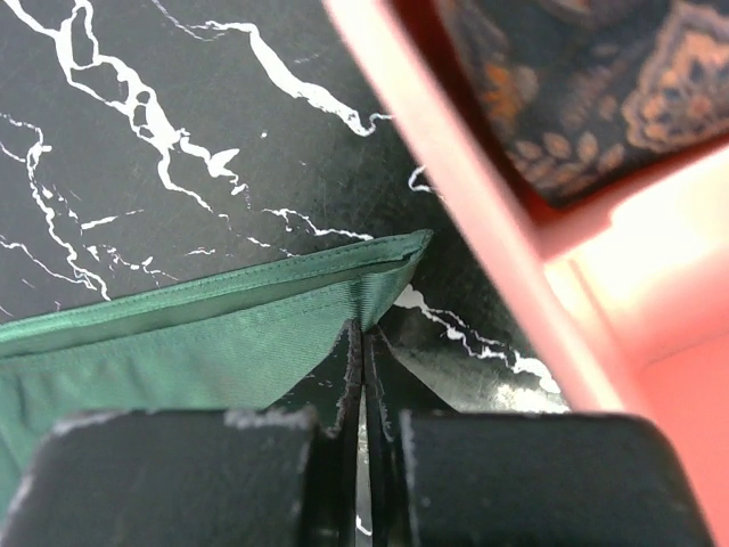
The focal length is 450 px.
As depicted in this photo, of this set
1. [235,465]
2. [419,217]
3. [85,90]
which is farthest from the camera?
[85,90]

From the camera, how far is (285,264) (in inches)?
6.05

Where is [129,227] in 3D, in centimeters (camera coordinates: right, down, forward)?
(-9.1, -2.0, 16.9)

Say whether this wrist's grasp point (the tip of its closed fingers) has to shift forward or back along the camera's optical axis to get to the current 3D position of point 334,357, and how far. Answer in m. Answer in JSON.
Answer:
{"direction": "back", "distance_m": 0.036}

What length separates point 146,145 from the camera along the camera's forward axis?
0.158m

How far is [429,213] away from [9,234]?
0.179 metres

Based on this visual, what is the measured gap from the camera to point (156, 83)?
0.497ft

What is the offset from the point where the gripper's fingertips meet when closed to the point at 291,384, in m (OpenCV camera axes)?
(-0.027, 0.020, 0.014)

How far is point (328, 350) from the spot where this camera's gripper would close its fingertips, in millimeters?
15

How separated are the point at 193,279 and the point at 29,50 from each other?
0.103 metres

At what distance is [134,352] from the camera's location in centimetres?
18.0

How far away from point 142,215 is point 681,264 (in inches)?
6.83

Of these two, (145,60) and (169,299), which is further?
(169,299)

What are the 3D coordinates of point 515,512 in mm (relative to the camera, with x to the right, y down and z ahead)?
(10, 15, 29)

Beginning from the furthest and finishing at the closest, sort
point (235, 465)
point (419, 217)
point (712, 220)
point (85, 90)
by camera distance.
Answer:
point (85, 90), point (419, 217), point (712, 220), point (235, 465)

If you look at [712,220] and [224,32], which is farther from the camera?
[224,32]

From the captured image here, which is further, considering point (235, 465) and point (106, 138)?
point (106, 138)

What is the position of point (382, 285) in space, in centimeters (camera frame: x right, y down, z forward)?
(0.4, 0.2, 14.5)

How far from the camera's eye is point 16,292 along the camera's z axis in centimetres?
19.4

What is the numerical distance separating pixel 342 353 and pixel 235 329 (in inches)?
2.57

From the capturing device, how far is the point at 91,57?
0.512 ft

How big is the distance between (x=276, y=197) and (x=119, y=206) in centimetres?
6.7

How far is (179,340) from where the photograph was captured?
17.2 centimetres

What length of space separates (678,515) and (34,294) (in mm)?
232

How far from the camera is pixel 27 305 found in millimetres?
194

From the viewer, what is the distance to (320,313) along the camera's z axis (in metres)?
0.153

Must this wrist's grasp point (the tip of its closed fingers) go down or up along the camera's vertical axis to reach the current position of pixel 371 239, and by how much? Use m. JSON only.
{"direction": "up", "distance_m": 0.032}
